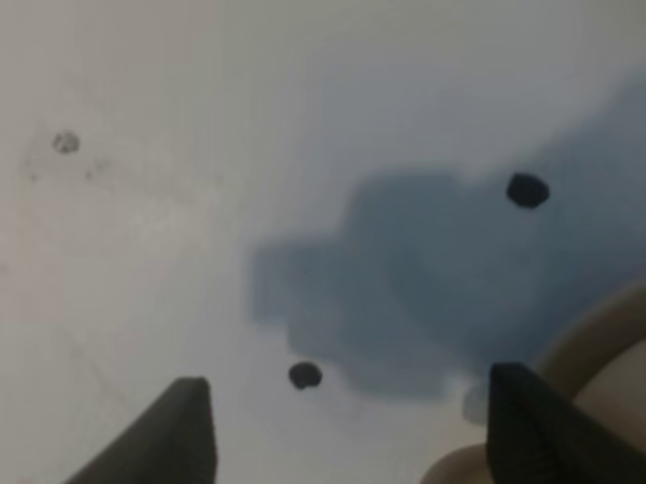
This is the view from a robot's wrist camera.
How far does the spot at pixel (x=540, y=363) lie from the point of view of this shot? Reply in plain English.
The spot at pixel (x=540, y=363) sits 151 mm from the camera.

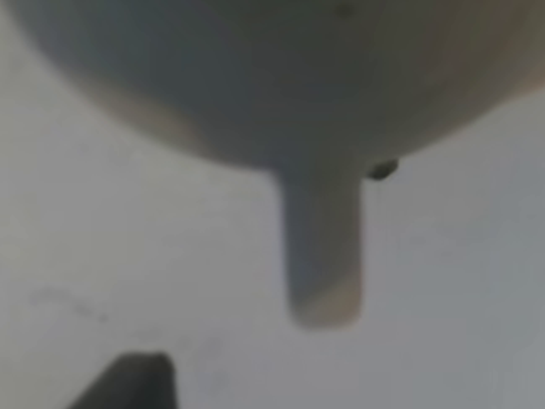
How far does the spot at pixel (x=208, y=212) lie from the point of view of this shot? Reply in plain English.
The spot at pixel (x=208, y=212) sits 199 mm from the camera.

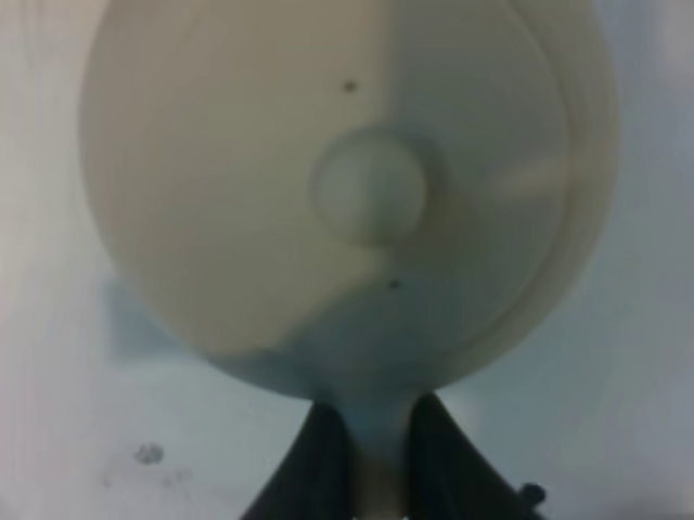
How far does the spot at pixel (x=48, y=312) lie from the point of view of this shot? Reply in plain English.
The spot at pixel (x=48, y=312) sits 156 mm from the camera.

